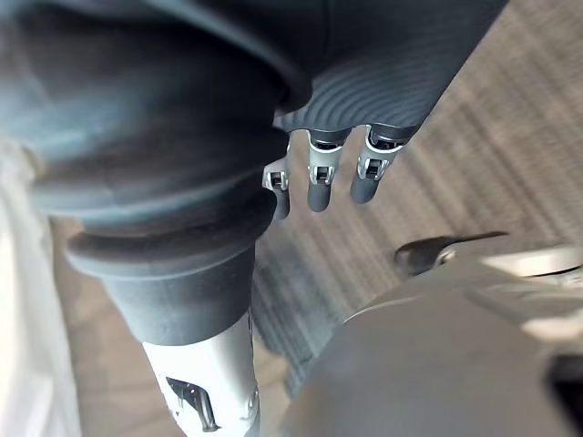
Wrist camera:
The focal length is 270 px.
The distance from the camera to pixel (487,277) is 6.5 inches.
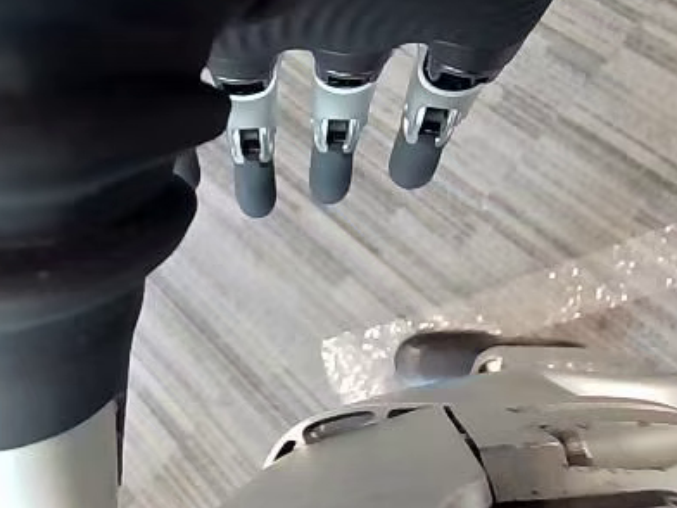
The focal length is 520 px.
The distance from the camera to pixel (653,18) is 21.4 inches.
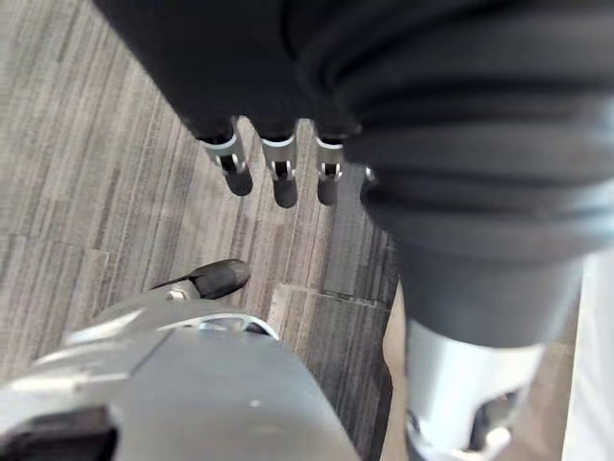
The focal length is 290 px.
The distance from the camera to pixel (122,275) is 19.8 inches.
